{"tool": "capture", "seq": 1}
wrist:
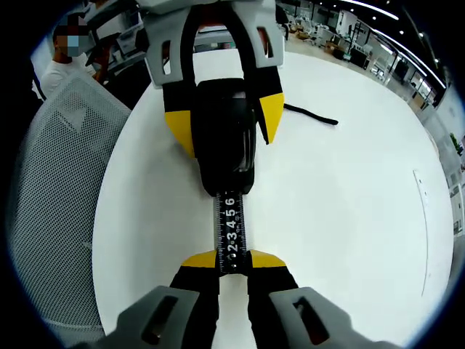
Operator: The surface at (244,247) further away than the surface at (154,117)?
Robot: Nope
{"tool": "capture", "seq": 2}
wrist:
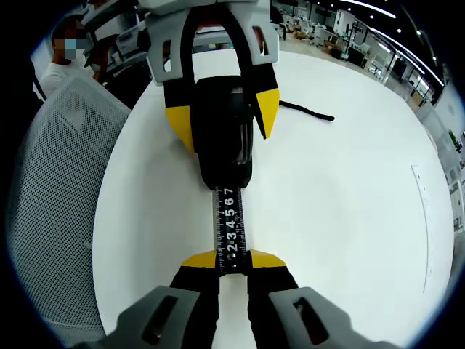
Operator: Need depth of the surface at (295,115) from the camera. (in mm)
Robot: From the lens, the surface at (295,115) is about 197mm away.
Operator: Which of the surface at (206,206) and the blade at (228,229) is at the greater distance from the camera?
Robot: Of the pair the surface at (206,206) and the blade at (228,229), the one farther out is the surface at (206,206).
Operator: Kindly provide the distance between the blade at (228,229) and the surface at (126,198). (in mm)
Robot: Measured in 3D, the distance from the blade at (228,229) to the surface at (126,198) is 129mm.
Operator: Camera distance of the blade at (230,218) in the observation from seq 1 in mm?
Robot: The depth at the blade at (230,218) in the observation from seq 1 is 123mm.
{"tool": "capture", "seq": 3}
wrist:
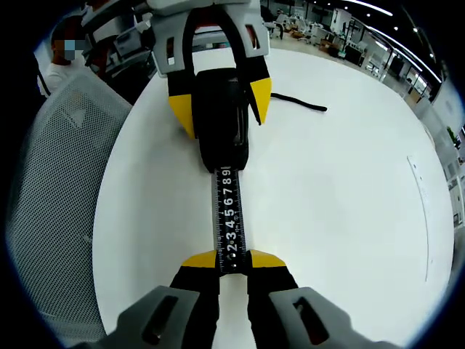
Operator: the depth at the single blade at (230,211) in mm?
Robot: The range from the camera to the single blade at (230,211) is 129mm.
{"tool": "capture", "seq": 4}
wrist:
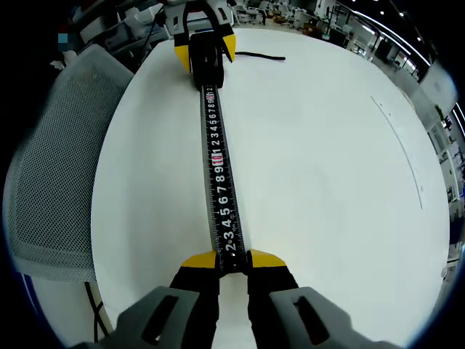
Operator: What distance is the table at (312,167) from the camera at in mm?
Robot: The table at (312,167) is at a depth of 157mm.
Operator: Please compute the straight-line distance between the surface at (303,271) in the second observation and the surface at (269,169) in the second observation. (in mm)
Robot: The segment joining the surface at (303,271) in the second observation and the surface at (269,169) in the second observation has a length of 110mm.
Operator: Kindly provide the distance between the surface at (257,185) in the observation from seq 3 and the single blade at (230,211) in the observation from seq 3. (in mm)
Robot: The distance of the surface at (257,185) in the observation from seq 3 from the single blade at (230,211) in the observation from seq 3 is about 40mm.
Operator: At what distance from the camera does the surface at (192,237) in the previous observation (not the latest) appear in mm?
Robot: The depth at the surface at (192,237) in the previous observation (not the latest) is 132mm.
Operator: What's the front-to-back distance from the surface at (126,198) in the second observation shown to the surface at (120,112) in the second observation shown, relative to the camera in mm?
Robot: How much farther the surface at (120,112) in the second observation shown is than the surface at (126,198) in the second observation shown from the camera: 64mm.
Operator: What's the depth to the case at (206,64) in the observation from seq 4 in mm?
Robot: The camera sees the case at (206,64) in the observation from seq 4 at a depth of 160mm.
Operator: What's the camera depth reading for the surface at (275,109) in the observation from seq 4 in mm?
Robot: The surface at (275,109) in the observation from seq 4 appears at a camera distance of 187mm.
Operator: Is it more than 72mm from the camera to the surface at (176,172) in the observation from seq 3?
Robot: Yep
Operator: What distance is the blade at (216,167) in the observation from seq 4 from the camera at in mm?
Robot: The distance between the lens and the blade at (216,167) in the observation from seq 4 is 141mm.
